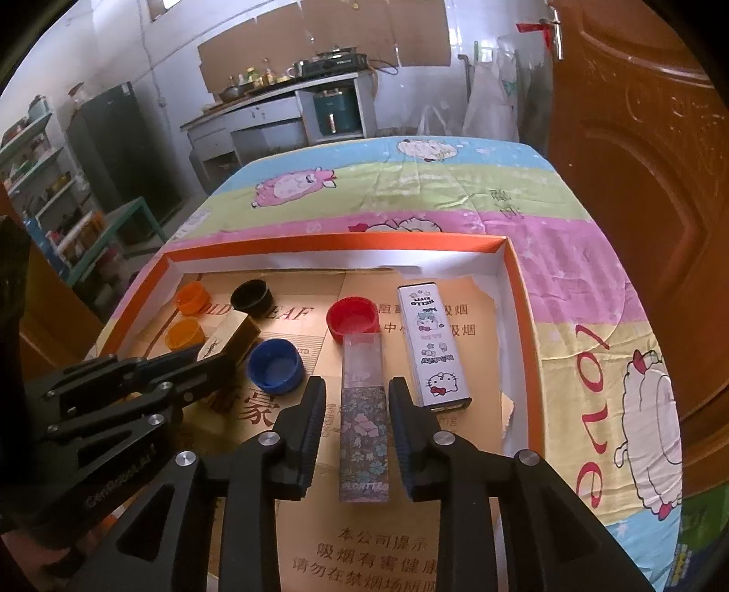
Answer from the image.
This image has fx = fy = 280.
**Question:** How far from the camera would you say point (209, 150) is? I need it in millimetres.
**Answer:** About 1442 millimetres

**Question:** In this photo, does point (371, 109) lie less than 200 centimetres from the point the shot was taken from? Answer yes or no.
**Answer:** Yes

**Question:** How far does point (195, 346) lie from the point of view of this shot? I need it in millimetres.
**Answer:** About 150 millimetres

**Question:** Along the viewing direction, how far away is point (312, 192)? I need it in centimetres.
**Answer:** About 30.9 centimetres

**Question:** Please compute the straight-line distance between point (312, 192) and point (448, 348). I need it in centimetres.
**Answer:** About 25.6 centimetres

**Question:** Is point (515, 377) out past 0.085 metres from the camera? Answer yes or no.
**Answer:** Yes

